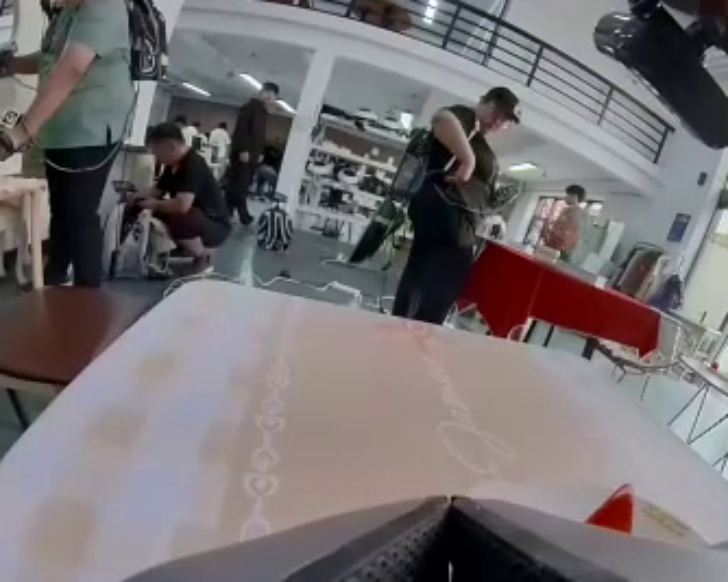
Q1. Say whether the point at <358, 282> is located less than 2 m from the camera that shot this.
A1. No

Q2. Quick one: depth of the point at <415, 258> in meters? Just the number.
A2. 1.79

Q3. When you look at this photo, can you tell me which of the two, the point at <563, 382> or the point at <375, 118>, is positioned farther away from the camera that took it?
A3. point at <375, 118>

